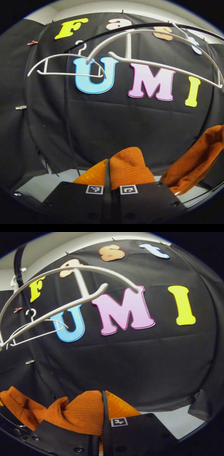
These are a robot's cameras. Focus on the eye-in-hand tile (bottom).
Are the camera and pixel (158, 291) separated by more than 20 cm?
yes
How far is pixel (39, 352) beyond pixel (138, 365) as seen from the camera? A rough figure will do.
Something like 20 cm.
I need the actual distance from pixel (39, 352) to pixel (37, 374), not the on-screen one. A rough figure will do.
approx 32 cm
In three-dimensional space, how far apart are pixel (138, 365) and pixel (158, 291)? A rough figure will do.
Estimated: 54 cm.
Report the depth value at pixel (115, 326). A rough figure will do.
Somewhere near 59 cm.
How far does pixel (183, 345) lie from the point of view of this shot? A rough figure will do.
Approximately 50 cm.
